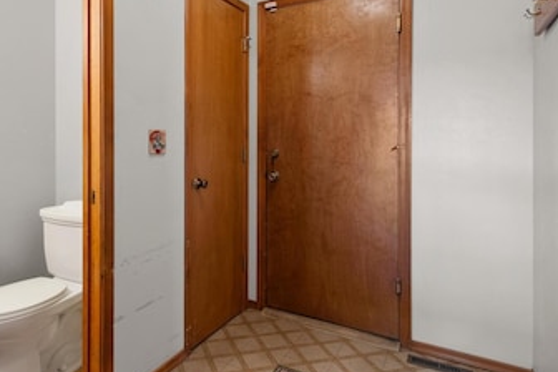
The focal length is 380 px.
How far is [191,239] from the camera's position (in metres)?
2.09

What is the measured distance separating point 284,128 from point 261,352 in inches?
52.6

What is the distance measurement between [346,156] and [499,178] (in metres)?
0.76

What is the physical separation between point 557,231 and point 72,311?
2.27 metres

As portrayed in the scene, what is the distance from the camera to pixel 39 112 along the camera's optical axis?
2.25 metres

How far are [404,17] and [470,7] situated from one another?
1.02 feet

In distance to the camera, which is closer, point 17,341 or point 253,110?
point 17,341

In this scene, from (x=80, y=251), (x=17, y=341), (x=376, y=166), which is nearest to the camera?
(x=17, y=341)

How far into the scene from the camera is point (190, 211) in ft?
6.76

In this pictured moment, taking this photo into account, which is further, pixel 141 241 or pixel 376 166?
pixel 376 166

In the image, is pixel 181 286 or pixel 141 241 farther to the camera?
pixel 181 286

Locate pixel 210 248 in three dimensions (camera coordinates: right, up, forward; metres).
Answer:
(-0.44, -0.36, 2.29)

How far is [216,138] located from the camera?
2251 millimetres

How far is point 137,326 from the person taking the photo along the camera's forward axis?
5.78 ft

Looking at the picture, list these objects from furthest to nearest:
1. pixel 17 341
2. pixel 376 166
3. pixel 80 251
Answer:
pixel 376 166, pixel 80 251, pixel 17 341

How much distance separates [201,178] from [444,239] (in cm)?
136

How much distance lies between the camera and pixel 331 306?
8.35 feet

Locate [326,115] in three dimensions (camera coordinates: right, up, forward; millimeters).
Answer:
(266, 460, 2380)

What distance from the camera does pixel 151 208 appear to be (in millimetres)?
1784

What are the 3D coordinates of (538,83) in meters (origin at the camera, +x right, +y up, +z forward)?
(1.15, 0.49, 1.86)

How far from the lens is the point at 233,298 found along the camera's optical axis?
2.58 meters

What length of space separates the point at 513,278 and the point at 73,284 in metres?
2.27

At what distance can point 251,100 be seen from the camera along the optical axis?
8.41 feet
